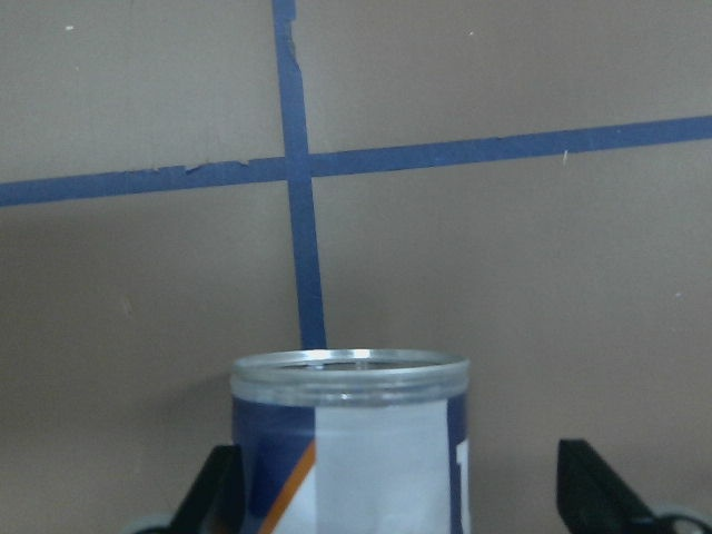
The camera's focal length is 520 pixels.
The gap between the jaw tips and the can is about three centimetres.
